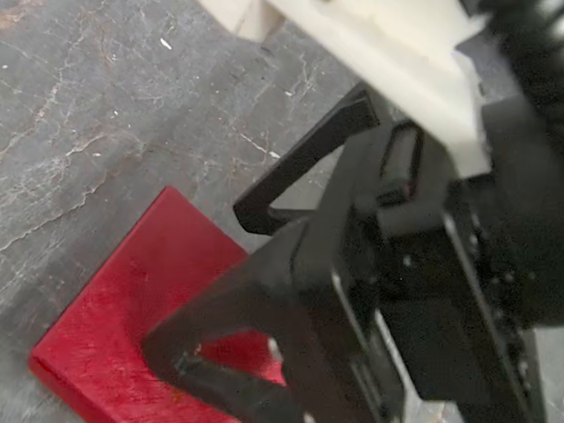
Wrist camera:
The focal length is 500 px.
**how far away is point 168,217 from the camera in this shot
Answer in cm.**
I'd say 20.0cm.

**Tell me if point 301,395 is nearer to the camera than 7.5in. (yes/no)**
Yes

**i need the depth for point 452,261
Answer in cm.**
Roughly 11.8cm from the viewpoint.

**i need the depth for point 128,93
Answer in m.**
About 0.258m.

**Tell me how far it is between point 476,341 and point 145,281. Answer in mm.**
Roughly 107mm.

